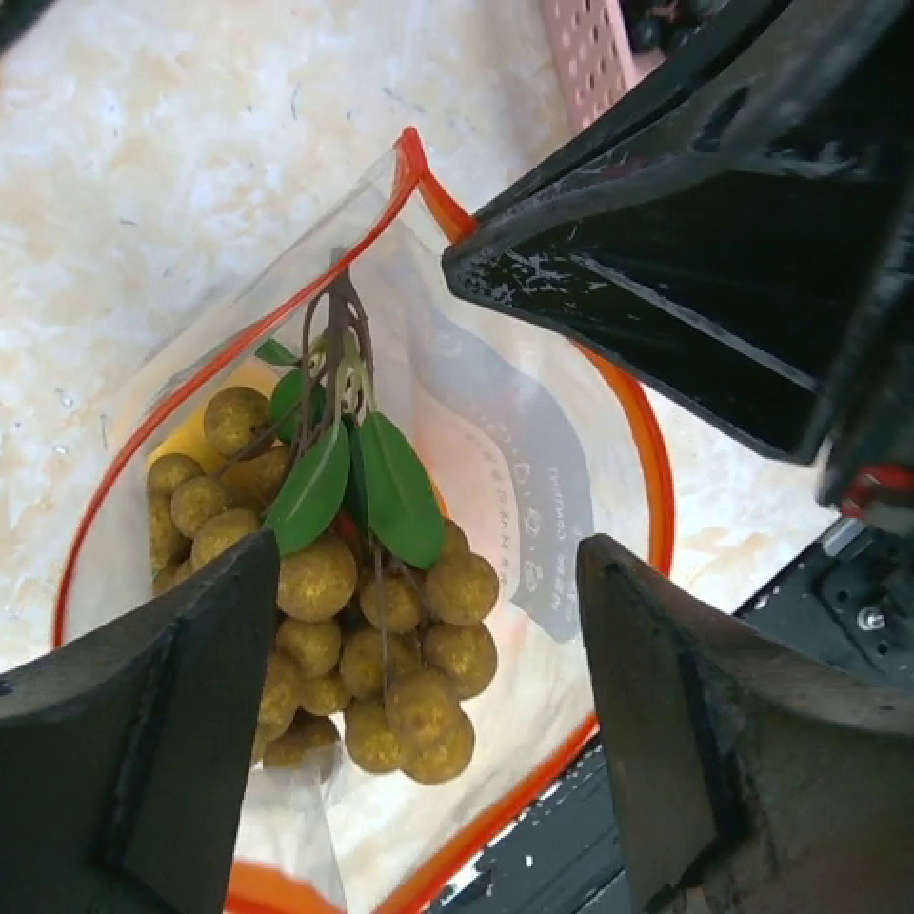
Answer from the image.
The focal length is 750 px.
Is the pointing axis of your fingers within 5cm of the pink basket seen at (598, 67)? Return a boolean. false
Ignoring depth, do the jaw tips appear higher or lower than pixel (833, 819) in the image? In the image, the jaw tips appear higher than pixel (833, 819).
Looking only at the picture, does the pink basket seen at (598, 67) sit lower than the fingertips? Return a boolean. False.
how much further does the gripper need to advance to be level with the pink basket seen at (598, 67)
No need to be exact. Roughly 28cm ahead of the tips.
